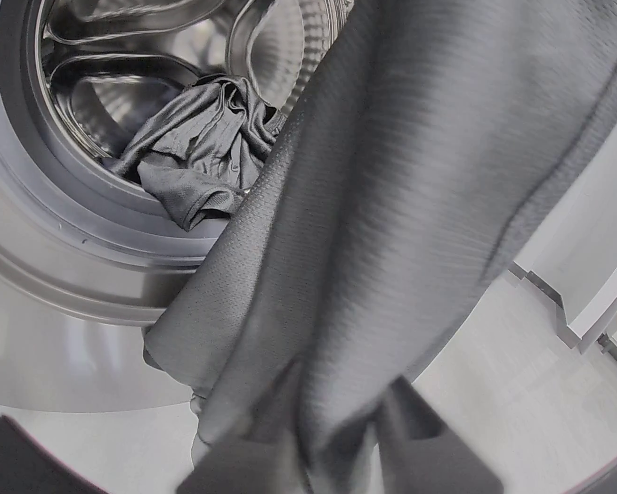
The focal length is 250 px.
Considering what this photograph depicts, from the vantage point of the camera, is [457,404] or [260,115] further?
[457,404]

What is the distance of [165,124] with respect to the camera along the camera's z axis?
22.1 centimetres

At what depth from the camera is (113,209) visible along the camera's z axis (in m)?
0.154

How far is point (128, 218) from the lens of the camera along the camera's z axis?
15.9 cm

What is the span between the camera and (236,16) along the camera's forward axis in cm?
25.8

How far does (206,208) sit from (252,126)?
0.456 feet

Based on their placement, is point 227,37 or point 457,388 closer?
point 227,37

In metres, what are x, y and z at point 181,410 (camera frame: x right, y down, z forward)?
(-0.202, 0.257, 0.326)

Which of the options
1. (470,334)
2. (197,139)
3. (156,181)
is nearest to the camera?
(156,181)

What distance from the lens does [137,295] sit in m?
0.180

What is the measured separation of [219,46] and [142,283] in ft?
1.104

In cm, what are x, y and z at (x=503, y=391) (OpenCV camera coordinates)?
(59.7, 47.9, 56.7)

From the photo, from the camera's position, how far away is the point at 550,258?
62.08 inches

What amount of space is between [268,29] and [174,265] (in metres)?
0.373

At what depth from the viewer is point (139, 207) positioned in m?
0.178

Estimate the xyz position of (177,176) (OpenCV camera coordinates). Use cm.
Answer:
(-11.3, -5.8, 19.2)

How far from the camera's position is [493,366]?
0.659 meters

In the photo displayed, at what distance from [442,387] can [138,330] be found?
26.39 inches

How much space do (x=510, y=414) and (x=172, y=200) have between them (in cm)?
92.8

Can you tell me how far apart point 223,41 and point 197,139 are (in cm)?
18.7

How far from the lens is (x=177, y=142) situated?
0.224 meters

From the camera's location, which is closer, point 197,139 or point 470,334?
point 197,139

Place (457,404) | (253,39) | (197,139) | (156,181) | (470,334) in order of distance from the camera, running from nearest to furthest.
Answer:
(156,181) → (197,139) → (253,39) → (457,404) → (470,334)
